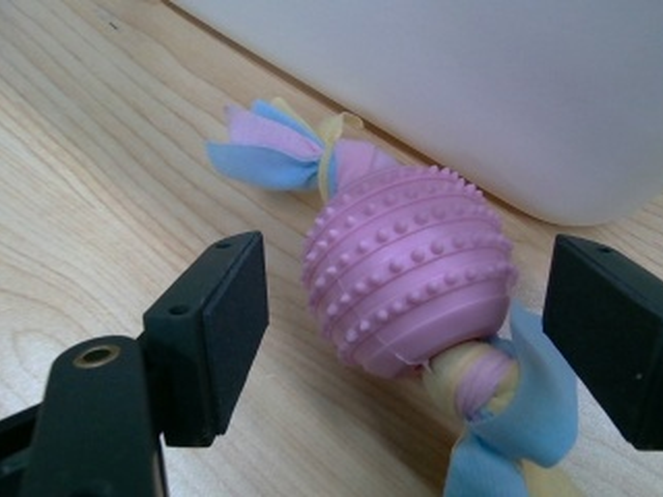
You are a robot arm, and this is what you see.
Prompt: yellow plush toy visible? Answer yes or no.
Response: No.

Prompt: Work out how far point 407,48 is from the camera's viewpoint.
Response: The depth is 133 mm.

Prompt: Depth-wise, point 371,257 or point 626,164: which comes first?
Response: The closer one is point 371,257.

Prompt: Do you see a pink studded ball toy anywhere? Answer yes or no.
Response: Yes.

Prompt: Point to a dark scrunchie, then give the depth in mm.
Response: No dark scrunchie in view, so I can't say.

